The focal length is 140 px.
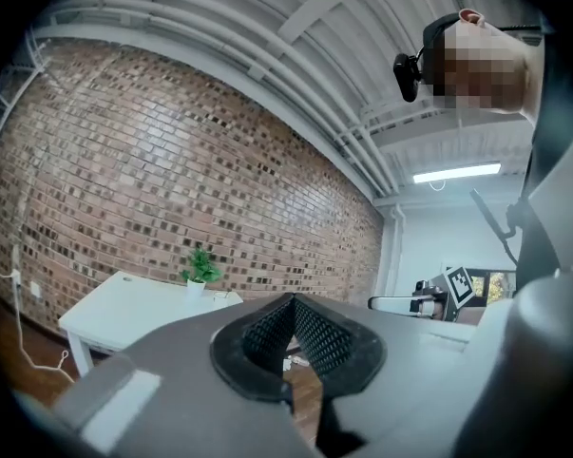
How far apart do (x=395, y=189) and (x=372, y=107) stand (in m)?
1.459

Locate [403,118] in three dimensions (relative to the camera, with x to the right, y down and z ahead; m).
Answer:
(1.250, -1.194, 1.037)

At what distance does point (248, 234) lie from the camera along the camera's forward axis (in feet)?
3.492

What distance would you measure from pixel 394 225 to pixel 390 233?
287 millimetres

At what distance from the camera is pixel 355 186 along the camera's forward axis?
2.104 m

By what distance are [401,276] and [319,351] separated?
314.0cm

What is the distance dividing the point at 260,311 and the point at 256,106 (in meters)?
1.550

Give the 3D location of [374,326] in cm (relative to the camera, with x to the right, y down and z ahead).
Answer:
(4.6, 5.2, 6.0)

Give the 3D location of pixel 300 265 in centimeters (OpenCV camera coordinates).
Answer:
(13.9, 36.1, 138.2)

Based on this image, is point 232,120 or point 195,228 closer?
point 195,228

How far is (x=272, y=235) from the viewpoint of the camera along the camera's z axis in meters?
1.192

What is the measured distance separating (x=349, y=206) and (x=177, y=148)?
2.039 meters

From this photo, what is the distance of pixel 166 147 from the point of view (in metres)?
0.696

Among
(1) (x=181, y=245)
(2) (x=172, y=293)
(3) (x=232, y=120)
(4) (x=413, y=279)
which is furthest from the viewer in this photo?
(4) (x=413, y=279)

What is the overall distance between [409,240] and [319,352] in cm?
326.3

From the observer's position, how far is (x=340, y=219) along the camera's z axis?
180.9 centimetres

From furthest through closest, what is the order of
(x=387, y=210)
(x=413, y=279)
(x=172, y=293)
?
1. (x=387, y=210)
2. (x=413, y=279)
3. (x=172, y=293)

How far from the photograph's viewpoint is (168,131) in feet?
2.253

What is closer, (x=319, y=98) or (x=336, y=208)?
(x=319, y=98)

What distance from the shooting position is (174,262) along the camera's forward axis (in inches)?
29.89

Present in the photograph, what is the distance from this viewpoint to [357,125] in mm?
1212

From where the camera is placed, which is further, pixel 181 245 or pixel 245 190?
pixel 245 190

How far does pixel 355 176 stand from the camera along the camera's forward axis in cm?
209.6
